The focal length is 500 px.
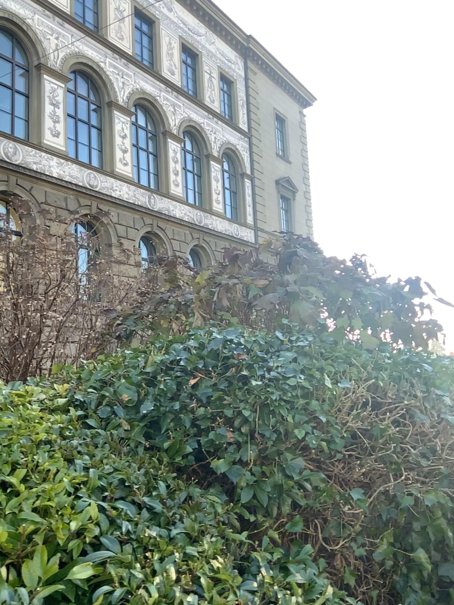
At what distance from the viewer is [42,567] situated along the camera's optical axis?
1092 millimetres

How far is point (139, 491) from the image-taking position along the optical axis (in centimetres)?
150

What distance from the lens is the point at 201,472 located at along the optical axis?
177 centimetres

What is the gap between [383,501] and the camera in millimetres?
1941

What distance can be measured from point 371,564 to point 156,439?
94 cm

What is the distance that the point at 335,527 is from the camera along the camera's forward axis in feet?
6.22

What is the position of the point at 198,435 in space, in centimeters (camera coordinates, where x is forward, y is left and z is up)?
(188, 10, -52)

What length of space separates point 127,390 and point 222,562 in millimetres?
777

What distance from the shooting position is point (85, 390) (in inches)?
77.0

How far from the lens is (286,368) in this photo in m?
2.00

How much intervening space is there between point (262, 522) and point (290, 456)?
26cm

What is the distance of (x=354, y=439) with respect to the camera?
6.84ft

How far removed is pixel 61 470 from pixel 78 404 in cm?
51

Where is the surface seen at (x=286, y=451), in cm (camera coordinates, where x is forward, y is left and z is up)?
(185, -22, -57)

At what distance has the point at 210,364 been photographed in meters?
2.01

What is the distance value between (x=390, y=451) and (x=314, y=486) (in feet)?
1.43

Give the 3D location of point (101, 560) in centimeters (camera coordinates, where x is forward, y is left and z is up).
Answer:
(118, 29, -62)
